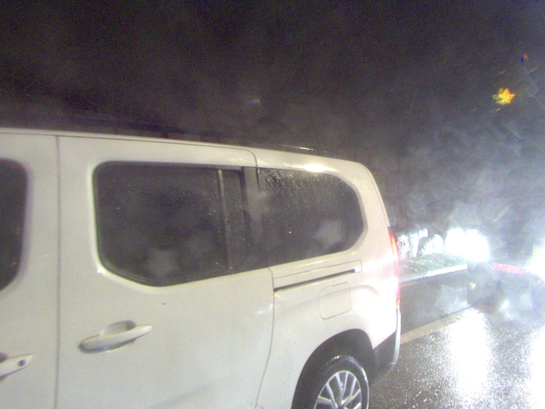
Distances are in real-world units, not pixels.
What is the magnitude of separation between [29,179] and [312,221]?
1471 millimetres

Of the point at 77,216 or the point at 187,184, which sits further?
the point at 187,184

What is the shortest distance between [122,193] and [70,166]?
21 cm

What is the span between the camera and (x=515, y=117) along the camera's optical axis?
67.1ft

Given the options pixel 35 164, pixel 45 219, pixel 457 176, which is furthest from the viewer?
pixel 457 176

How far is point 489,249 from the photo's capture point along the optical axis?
6.53 m

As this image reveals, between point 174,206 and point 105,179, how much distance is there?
0.30 m

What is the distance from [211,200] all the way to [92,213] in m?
0.53

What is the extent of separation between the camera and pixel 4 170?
129 cm

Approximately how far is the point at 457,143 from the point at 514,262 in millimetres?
15179

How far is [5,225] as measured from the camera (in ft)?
4.35

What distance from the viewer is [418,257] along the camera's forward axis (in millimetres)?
9178

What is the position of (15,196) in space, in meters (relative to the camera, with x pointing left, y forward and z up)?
(0.86, 1.30, 0.03)

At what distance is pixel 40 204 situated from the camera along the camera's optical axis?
4.42 feet

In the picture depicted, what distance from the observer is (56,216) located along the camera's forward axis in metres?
1.28

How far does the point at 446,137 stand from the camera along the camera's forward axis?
1877 centimetres

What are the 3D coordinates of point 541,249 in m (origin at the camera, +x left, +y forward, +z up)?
(-4.25, 5.90, -0.68)

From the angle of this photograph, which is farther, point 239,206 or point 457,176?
point 457,176

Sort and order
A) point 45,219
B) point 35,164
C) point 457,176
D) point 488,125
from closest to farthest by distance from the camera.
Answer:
point 45,219
point 35,164
point 457,176
point 488,125

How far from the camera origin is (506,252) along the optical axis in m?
6.17

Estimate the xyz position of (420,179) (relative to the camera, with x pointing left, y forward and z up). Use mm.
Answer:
(-3891, 9902, 643)

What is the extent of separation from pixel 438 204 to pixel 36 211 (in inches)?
410

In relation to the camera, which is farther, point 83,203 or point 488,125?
point 488,125
